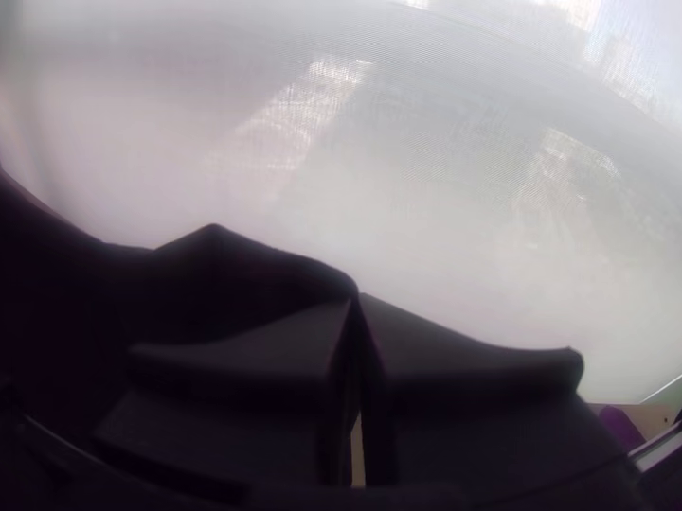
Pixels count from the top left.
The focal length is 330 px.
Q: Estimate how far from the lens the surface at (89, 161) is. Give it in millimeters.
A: 341 millimeters.
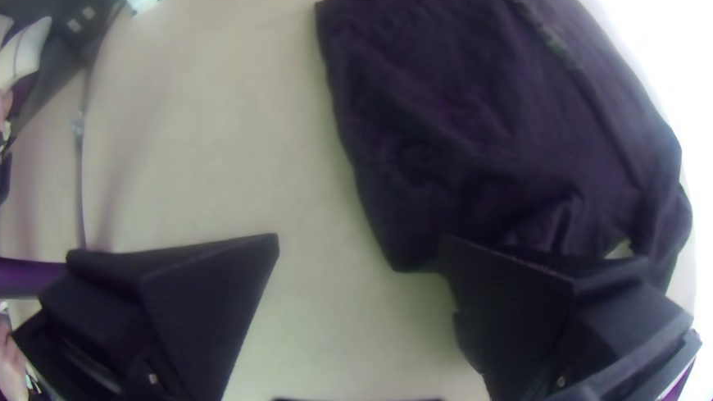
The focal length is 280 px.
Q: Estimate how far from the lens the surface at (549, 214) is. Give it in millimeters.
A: 180 millimeters.
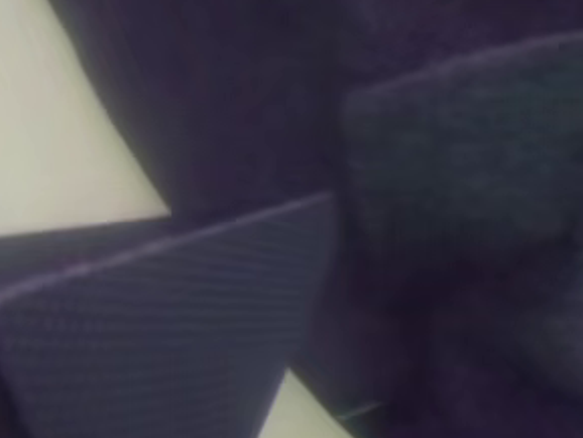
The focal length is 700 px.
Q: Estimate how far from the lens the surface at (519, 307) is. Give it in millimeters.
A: 130 millimeters.
